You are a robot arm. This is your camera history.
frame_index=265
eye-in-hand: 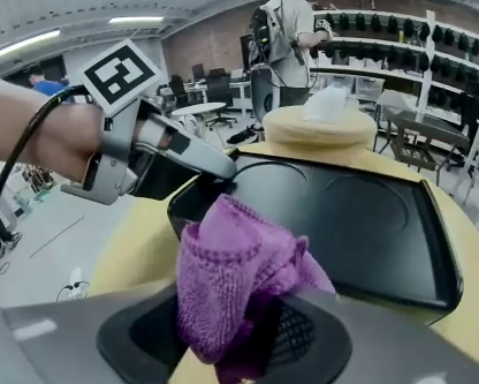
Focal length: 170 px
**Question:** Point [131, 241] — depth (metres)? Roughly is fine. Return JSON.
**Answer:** {"answer_m": 0.23}

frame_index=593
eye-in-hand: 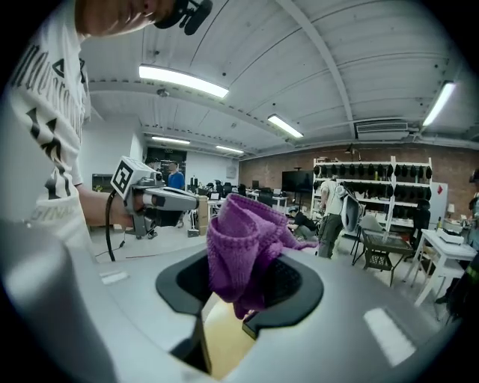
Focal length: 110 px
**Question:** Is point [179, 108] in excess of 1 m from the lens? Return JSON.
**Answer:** {"answer": true}

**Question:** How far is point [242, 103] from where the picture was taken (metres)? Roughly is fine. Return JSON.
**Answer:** {"answer_m": 2.09}

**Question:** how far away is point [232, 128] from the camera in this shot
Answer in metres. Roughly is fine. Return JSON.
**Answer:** {"answer_m": 3.33}

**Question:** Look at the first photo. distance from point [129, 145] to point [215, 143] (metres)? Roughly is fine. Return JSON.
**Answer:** {"answer_m": 2.53}

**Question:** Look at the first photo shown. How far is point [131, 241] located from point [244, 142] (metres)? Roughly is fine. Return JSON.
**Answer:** {"answer_m": 2.18}

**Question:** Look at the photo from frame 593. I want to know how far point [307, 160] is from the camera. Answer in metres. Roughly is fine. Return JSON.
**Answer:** {"answer_m": 3.60}

